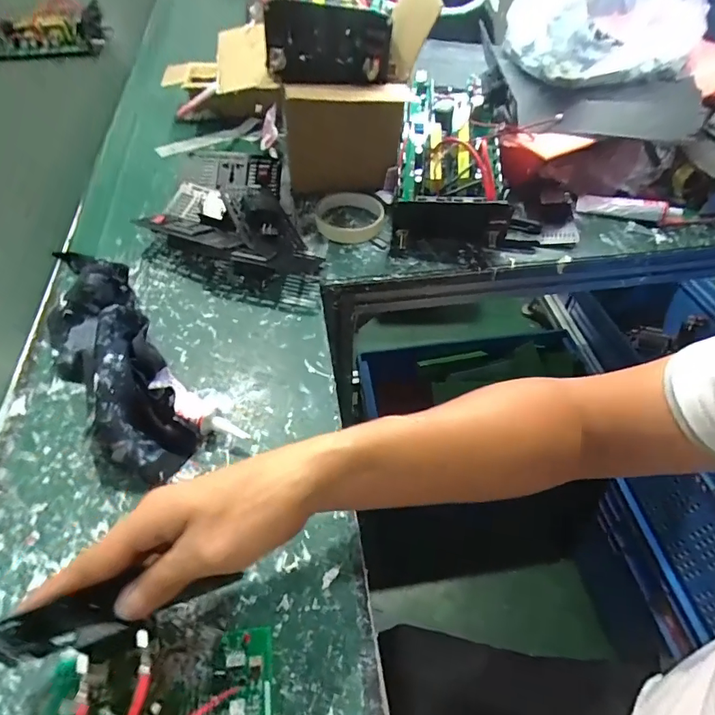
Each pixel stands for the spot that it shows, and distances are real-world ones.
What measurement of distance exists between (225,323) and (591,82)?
554 mm

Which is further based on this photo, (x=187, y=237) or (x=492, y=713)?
(x=187, y=237)

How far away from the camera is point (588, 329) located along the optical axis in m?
1.329

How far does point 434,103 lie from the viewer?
23.60 inches

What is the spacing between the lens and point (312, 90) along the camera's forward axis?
45.0cm

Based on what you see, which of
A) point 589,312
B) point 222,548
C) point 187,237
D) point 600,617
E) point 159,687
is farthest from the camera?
point 589,312

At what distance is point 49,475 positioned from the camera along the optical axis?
1.171 ft

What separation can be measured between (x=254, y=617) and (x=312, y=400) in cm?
17.5

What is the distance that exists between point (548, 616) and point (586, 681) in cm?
56.5

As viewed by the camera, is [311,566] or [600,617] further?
[600,617]

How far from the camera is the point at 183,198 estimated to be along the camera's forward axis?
573 millimetres

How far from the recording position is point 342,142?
547 mm

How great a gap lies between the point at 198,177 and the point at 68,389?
0.321m

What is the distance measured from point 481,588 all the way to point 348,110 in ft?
3.138

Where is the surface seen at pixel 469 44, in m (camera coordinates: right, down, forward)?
(0.187, -0.521, 0.759)

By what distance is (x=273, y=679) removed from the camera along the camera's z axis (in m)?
0.281

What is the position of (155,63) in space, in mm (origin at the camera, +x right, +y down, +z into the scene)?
(-374, -545, 845)

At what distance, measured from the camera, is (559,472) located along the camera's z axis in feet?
1.140

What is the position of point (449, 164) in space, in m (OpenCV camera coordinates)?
(0.110, -0.232, 0.548)

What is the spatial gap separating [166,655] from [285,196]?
1.661 feet

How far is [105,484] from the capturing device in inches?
13.90

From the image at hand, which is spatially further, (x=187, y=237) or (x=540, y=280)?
(x=540, y=280)

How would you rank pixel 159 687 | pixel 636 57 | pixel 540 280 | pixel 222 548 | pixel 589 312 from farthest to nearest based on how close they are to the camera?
pixel 589 312
pixel 636 57
pixel 540 280
pixel 159 687
pixel 222 548
